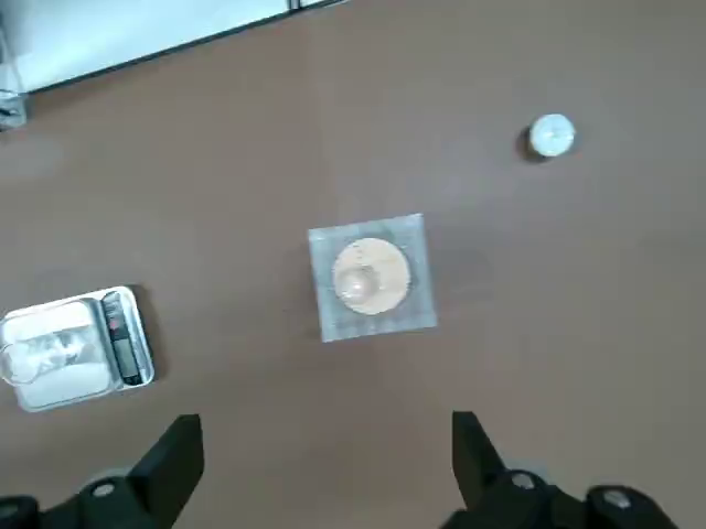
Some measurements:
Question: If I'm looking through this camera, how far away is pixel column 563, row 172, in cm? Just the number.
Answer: 56.3

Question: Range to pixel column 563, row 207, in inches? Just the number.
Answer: 22.3

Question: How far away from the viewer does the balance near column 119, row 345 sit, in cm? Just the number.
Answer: 61.1

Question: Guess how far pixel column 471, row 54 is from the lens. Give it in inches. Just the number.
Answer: 22.1

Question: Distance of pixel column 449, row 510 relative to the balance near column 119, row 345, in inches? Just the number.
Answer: 20.9

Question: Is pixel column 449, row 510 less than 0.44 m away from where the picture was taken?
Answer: No.

